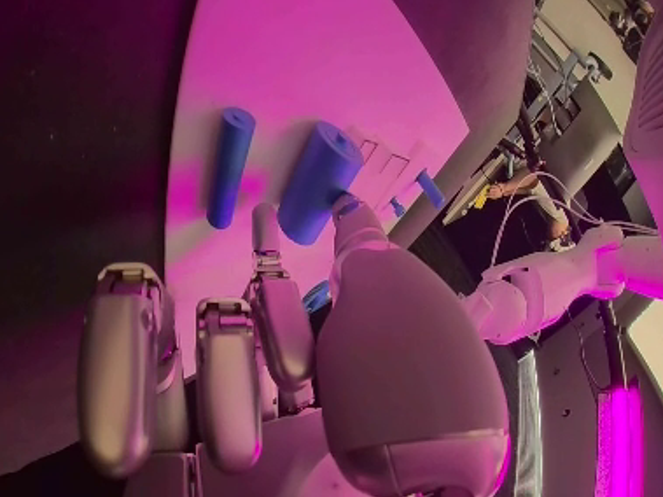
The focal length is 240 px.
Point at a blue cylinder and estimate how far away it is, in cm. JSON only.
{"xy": [235, 126], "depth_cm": 8.0}
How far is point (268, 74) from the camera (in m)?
0.085
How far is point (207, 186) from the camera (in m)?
0.109
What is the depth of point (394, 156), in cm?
16.7
